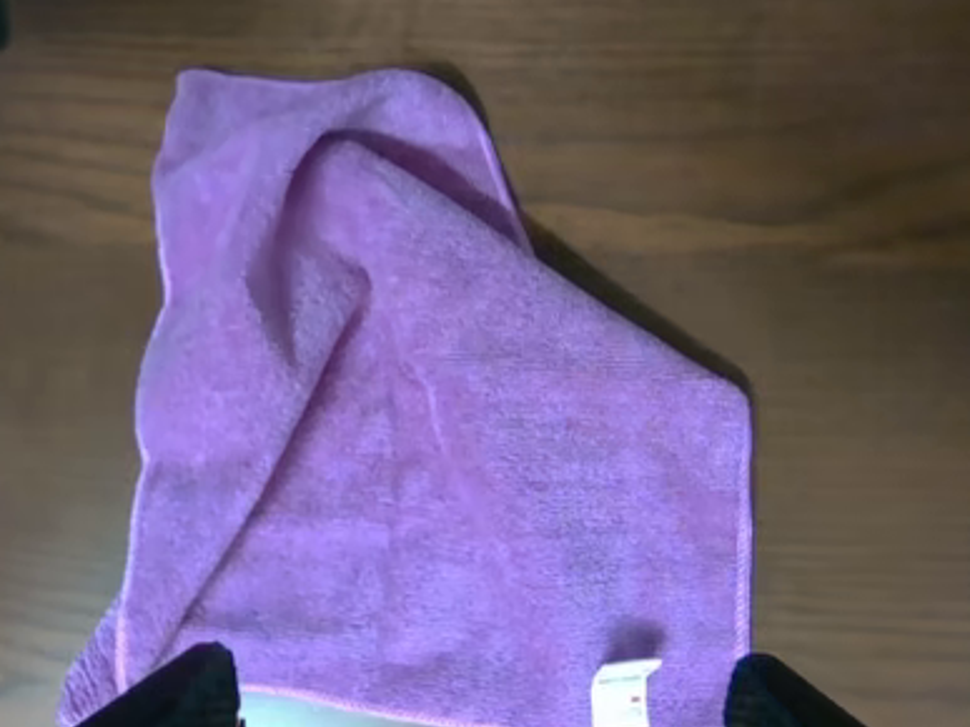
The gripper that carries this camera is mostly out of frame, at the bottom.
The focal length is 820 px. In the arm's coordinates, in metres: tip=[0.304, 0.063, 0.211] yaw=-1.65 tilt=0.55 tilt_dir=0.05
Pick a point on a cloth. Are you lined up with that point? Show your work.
Cloth: pixel (434, 447)
Going straight down, the gripper lands at: (524, 578)
Error right in the image ≈ -0.035 m
Error up in the image ≈ 0.047 m
Image right, in the arm's axes = (cos(yaw), sin(yaw)) = (cos(-1.65), sin(-1.65)) = (-0.079, -0.997)
Image up, in the arm's axes = (-sin(yaw), cos(yaw)) = (0.997, -0.079)
Move = error right × image right + error up × image up = -0.035 × (-0.079, -0.997) + 0.047 × (0.997, -0.079) = (0.050, 0.031) m
Target = tip + move = (0.304, 0.063) + (0.050, 0.031) = (0.354, 0.094) m
Length of the move = √(0.050² + 0.031²) = 0.059 m
Lined up (within 0.02 m)? 0.059 ≥ 0.02, so no
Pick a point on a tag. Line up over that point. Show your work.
Tag: pixel (620, 693)
Going straight down, the gripper lands at: (524, 578)
Error right in the image ≈ 0.034 m
Error up in the image ≈ -0.042 m
Image right, in the arm's axes = (cos(yaw), sin(yaw)) = (cos(-1.65), sin(-1.65)) = (-0.079, -0.997)
Image up, in the arm's axes = (-sin(yaw), cos(yaw)) = (0.997, -0.079)
Move = error right × image right + error up × image up = 0.034 × (-0.079, -0.997) + (-0.042) × (0.997, -0.079) = (-0.045, -0.031) m
Target = tip + move = (0.304, 0.063) + (-0.045, -0.031) = (0.259, 0.032) m
Length of the move = √((-0.045)² + (-0.031)²) = 0.055 m
Lined up before the move (within 0.02 m)? 0.055 ≥ 0.02, so no
